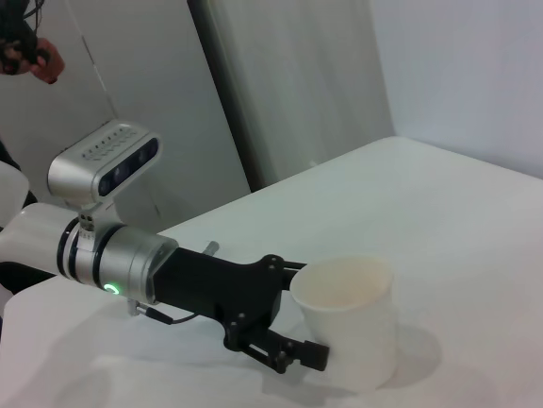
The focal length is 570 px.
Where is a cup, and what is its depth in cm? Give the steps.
Position in the image: (349, 316)
Edge pixels: (339, 258), (352, 390)
Span in pixels = √((352 - 339)² + (390 - 258)²) = 133 px
Physical span ≈ 9.7 cm
Distance = focal length × physical span / span in pixels = 570 × 9.7 / 133 = 41.6 cm
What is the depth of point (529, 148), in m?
0.635
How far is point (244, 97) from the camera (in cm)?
208.4
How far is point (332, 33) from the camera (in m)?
1.356
